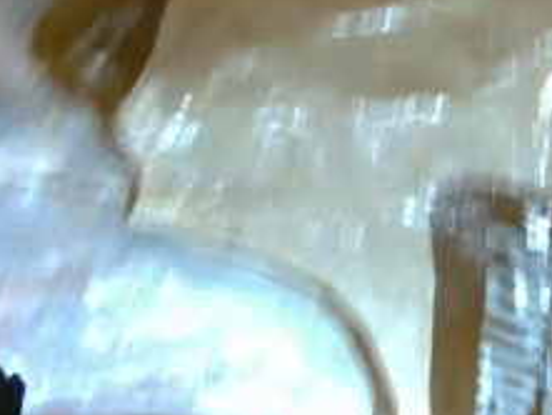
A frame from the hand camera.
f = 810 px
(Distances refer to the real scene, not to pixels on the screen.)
Can you measure point (211, 138) to point (523, 96)? Answer: 49 millimeters.
Can you measure point (480, 96) to point (28, 328)? Answer: 101 millimeters.
Can you measure point (528, 158) to point (325, 156)? Answer: 31 millimeters.
For my depth test, please say which of point (28, 328) and point (166, 3) is the farther object. Answer: Point (28, 328).
Estimate how far from the lens point (523, 96) is. Answer: 113 millimeters.
Compute the depth of point (325, 156) in camera coordinates. Answer: 127 millimeters.
Tell me the distance from the camera to point (528, 158). Answer: 118 millimeters.
distance from camera to point (480, 96)? Answer: 114 millimeters.
